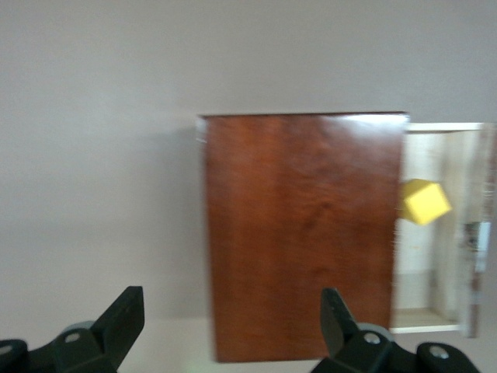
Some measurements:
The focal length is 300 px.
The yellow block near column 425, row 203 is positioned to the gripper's right.
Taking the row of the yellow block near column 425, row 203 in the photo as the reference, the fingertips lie below it.
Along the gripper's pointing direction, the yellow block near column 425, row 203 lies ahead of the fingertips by 27.1 cm.
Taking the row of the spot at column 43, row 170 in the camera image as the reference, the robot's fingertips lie below it.
